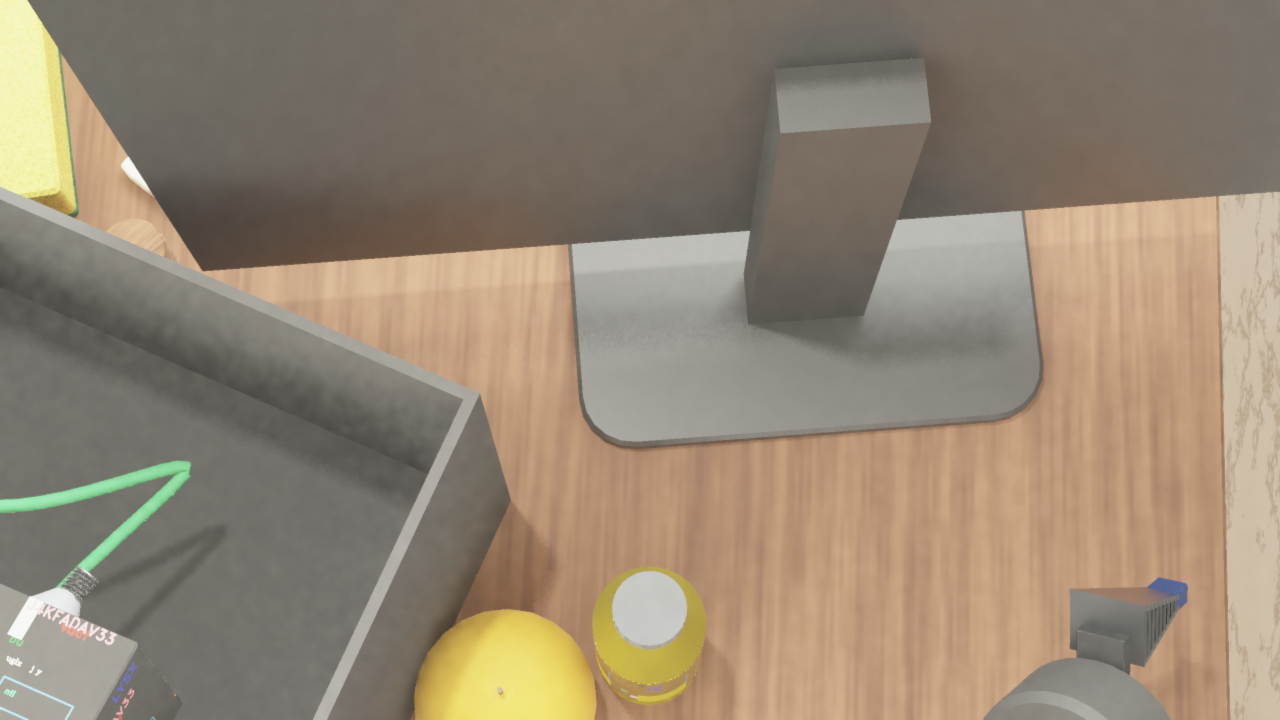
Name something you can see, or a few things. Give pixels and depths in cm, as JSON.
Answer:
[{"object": "monitor", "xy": [698, 154], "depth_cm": 95.5}]

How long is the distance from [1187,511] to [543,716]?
32.3cm

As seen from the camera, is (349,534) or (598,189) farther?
(349,534)

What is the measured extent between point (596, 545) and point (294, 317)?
252mm

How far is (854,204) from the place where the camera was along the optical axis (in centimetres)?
94.8

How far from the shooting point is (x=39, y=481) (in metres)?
1.109

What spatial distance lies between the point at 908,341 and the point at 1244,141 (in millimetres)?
196

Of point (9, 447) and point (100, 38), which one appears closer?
point (100, 38)

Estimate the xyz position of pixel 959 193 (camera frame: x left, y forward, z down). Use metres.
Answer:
(-0.140, 1.033, -0.073)

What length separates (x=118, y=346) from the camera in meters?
1.125

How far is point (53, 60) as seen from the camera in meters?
1.141

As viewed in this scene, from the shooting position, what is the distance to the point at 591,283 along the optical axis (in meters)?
1.125

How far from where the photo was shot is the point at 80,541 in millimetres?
1102

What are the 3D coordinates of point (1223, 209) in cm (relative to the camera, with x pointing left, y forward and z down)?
(-35.4, 143.6, -9.1)

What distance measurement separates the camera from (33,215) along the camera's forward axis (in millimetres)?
917

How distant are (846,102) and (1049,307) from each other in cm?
30.5

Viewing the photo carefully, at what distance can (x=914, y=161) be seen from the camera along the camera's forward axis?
2.957ft

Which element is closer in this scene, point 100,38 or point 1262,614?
point 100,38
